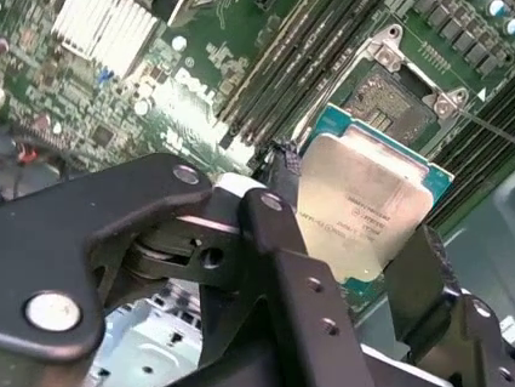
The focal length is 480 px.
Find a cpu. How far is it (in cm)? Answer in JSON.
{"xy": [359, 208], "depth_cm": 15.1}
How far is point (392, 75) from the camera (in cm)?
28.4
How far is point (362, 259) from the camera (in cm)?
16.1
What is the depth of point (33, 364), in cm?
5.8
